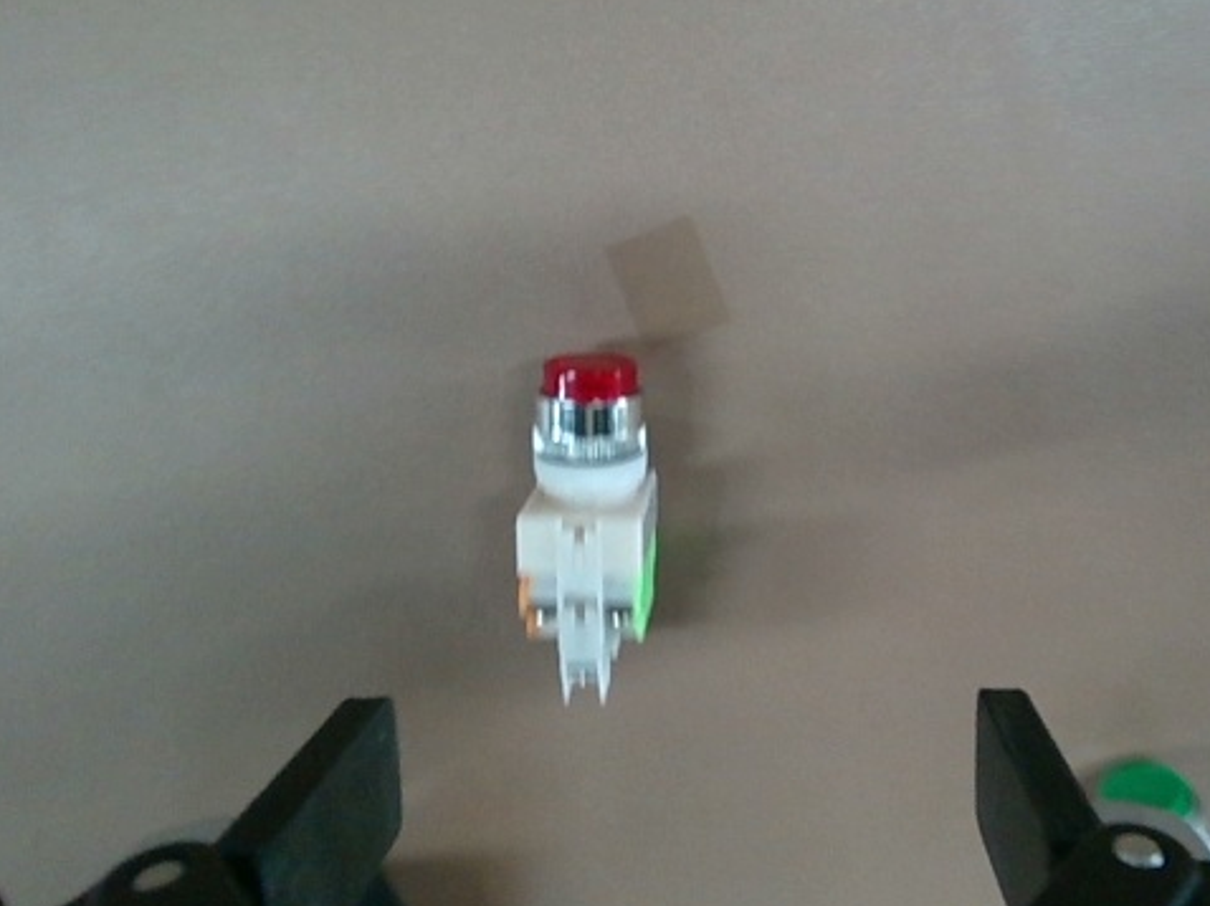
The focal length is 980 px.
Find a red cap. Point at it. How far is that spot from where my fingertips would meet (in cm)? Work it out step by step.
Where the fingertips would meet: pixel (693, 715), depth ~ 16.4 cm
Red cap: pixel (575, 378), depth ~ 23.8 cm
Forward = object depth - fingertip depth = 23.8 - 16.4 = 7.4 cm
Right of the fingertips ~ -3.3 cm
Down from the fingertips ~ -5.4 cm
Distance = sqrt(forward**2 + right**2 + down**2) = sqrt(7.4**2 + (-3.3)**2 + (-5.4)**2) = 9.7 cm
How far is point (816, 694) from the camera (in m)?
0.28
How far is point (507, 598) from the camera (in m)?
0.28
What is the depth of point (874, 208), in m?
0.25
